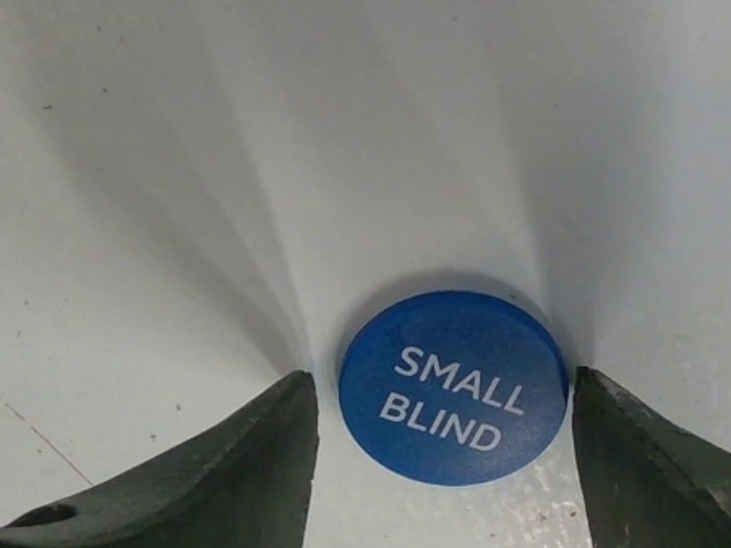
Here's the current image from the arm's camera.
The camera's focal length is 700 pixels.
Checking pixel column 65, row 375 against pixel column 161, row 195, the farther from the camera turns out to be pixel column 65, row 375.
The z-distance from the camera to pixel column 44, row 414 is 16.3 centimetres.
The direct distance between pixel column 44, row 414 and pixel column 678, row 402 works out to 14.1 centimetres.
Of pixel column 265, row 375 and pixel column 2, row 96, nearest the camera position is pixel column 2, row 96.
The distance between the lens and pixel column 389, row 192 is 13.1 centimetres.
